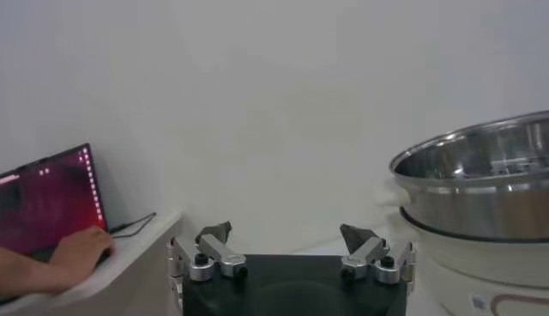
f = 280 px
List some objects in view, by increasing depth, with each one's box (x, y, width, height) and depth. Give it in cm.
- stainless steel bowl: [389, 111, 160, 131], 28.2 cm
- white rice cooker: [381, 112, 168, 204], 29.8 cm
- black laptop: [0, 143, 107, 118], 74.6 cm

